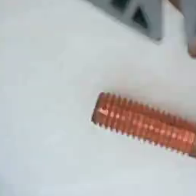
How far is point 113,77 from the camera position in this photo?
0.193 m

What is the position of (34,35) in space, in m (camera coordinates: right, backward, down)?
(-0.034, -0.188, -0.034)

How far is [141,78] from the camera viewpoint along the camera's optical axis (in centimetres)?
19.5

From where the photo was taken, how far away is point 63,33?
19.0cm

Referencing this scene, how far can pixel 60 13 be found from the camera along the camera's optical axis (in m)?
0.190

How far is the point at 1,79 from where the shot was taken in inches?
7.38

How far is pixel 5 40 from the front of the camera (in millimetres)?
186

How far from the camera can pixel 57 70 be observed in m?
0.189

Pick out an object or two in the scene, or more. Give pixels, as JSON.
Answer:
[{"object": "loose bolt", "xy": [190, 134]}]

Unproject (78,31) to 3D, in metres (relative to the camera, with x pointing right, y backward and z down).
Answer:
(-0.011, -0.191, -0.036)

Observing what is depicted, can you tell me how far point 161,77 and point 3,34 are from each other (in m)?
0.090

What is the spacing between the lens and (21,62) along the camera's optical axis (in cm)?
18.8
